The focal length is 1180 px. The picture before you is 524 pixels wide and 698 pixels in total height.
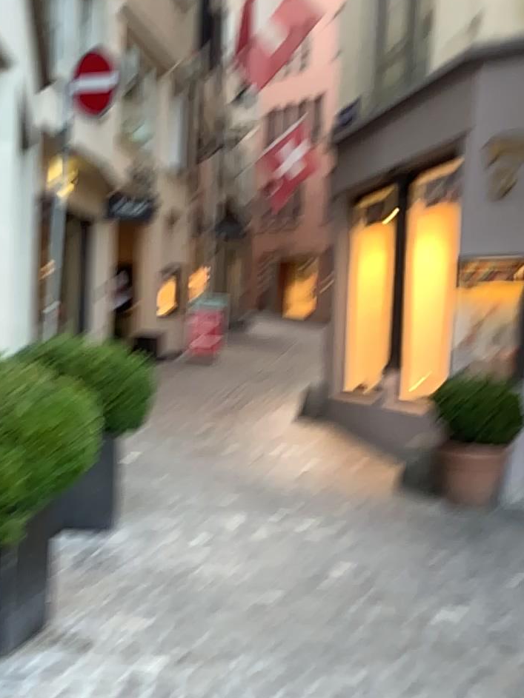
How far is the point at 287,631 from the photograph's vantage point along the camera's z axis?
15.7ft

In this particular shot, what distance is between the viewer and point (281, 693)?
4.21 m

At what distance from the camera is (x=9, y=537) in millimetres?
4275

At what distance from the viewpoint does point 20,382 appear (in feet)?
14.9
